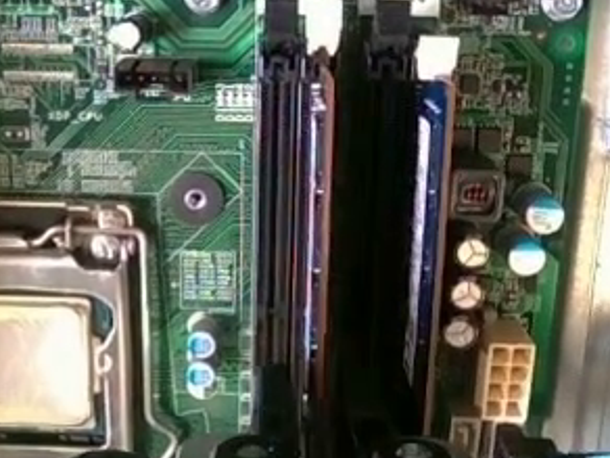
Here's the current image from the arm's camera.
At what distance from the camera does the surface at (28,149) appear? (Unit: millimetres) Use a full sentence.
The camera is separated from the surface at (28,149) by 172 millimetres.
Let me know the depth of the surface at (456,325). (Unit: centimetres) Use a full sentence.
The z-distance from the camera to the surface at (456,325) is 17.7 centimetres.
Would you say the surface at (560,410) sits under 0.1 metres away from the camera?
No
